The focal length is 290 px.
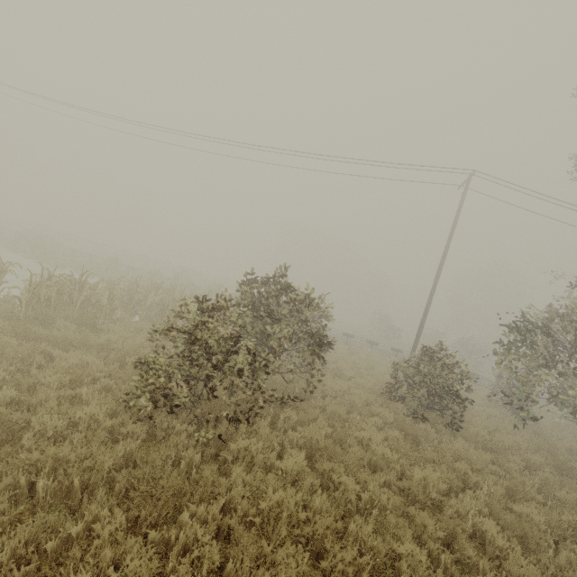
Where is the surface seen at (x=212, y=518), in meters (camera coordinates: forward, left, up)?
(3.80, 1.00, -3.04)

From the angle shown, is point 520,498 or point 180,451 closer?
point 180,451

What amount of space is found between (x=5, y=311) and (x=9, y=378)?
4805 millimetres

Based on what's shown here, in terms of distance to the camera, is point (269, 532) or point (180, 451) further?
point (180, 451)

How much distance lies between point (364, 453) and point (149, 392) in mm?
4820

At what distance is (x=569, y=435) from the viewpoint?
1398 cm

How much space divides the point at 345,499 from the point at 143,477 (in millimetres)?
3394

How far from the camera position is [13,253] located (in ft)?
72.3

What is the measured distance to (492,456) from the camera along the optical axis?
8.62 meters

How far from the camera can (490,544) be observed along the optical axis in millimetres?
4934

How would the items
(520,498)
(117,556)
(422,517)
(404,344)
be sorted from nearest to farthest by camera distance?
(117,556) → (422,517) → (520,498) → (404,344)

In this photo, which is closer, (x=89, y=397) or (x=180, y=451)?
(x=180, y=451)

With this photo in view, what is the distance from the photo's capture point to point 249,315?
758 cm

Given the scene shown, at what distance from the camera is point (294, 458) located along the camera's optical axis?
559 centimetres

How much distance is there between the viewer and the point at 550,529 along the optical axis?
594 centimetres

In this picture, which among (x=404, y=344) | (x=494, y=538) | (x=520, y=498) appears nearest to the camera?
(x=494, y=538)

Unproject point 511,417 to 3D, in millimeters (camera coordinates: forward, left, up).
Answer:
(13266, -10260, -5949)

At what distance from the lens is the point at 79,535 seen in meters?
3.25

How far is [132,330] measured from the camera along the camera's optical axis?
10.4 meters
